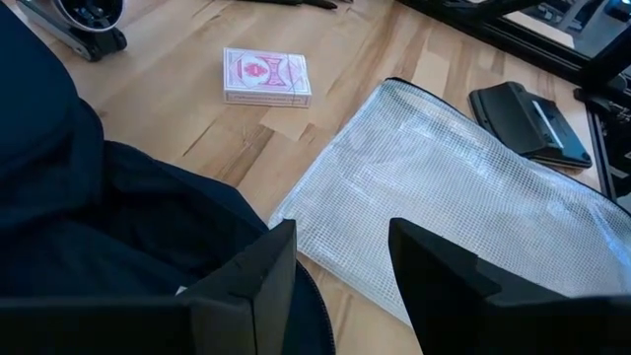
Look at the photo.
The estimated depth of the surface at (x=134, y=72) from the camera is 33 centimetres.
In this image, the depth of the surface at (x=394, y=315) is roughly 25 centimetres.
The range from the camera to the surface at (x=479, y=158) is 34 centimetres.
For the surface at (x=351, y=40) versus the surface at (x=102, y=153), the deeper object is the surface at (x=351, y=40).
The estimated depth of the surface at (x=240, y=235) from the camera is 19 centimetres.
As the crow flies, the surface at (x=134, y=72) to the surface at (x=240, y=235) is 24 centimetres.
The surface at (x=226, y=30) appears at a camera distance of 40 centimetres.
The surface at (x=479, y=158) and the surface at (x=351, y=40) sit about 24 centimetres from each other.
